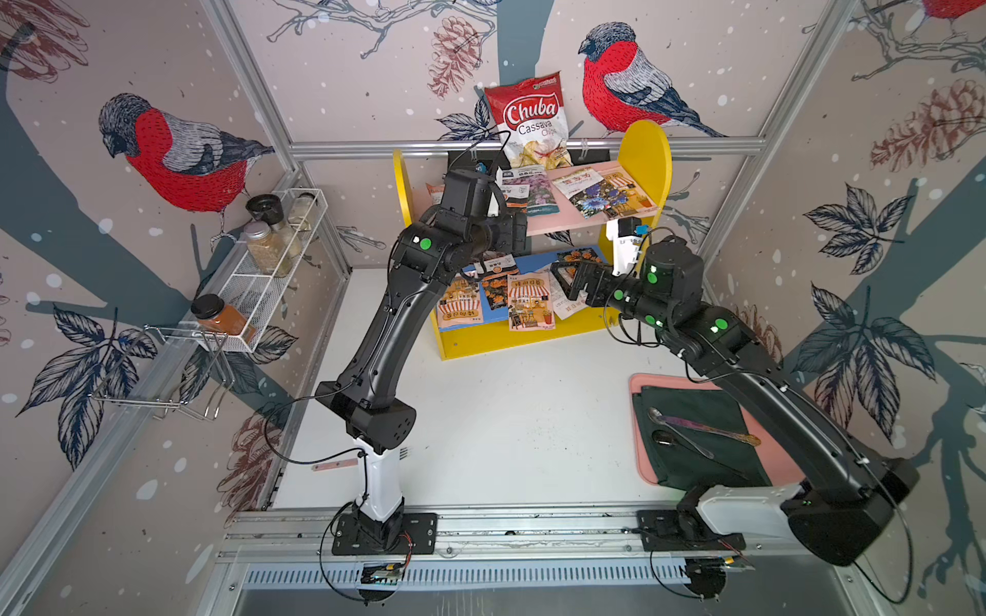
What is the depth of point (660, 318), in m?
0.522
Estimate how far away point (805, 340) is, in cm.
85.3
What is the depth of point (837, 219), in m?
0.763
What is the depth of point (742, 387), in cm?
44.8
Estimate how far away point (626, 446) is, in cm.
85.7
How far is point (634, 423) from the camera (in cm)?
88.7
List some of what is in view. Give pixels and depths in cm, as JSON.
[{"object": "colourful handled spoon", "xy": [655, 414], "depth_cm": 89.2}, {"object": "small metal spoon", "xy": [707, 455], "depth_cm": 83.8}]
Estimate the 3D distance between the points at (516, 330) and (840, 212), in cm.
71.5
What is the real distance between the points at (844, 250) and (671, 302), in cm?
53.2
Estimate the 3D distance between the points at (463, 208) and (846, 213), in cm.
77.7
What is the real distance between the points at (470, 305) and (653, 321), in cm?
50.8
